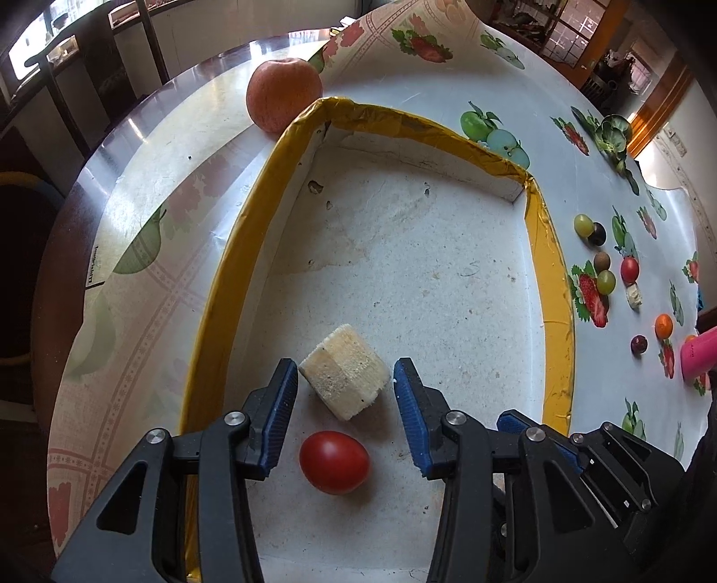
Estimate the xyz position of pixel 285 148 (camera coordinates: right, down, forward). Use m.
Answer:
(-0.033, -0.081, 0.136)

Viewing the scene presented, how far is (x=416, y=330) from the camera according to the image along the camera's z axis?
15.7 centimetres

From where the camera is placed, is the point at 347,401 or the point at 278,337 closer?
the point at 347,401

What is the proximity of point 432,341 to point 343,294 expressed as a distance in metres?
0.060

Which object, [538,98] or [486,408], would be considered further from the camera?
[538,98]

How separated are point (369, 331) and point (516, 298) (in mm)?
114

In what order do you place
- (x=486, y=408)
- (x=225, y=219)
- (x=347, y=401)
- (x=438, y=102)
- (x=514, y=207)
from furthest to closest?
(x=438, y=102), (x=514, y=207), (x=225, y=219), (x=486, y=408), (x=347, y=401)

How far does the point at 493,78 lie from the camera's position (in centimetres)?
25.7

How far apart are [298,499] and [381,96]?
350mm

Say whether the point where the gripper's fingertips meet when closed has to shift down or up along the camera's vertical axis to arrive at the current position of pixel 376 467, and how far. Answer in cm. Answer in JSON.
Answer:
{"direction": "down", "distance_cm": 5.7}

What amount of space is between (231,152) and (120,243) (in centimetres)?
13.4

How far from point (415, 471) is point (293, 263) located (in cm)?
13.9

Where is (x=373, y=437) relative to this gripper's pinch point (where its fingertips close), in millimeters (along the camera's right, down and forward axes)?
(15, 41, 1)

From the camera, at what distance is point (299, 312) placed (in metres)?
0.152

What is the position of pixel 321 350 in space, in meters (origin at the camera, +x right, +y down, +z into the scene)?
(-0.010, 0.023, 0.111)

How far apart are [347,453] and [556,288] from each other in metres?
0.163

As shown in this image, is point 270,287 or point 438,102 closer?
point 270,287

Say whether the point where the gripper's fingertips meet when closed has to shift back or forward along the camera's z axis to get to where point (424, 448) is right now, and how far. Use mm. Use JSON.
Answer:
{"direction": "back", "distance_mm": 61}

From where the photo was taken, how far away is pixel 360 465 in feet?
0.348

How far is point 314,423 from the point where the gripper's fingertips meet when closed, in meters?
0.035

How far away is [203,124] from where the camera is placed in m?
0.256

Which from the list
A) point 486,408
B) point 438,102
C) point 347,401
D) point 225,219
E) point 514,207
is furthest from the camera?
point 438,102

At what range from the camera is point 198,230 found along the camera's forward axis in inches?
6.57

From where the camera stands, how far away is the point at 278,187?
0.469ft

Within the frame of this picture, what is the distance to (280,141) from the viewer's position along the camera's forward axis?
0.444 feet

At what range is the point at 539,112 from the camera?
0.253 metres

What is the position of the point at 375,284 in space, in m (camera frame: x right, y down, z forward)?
(0.018, -0.005, 0.164)
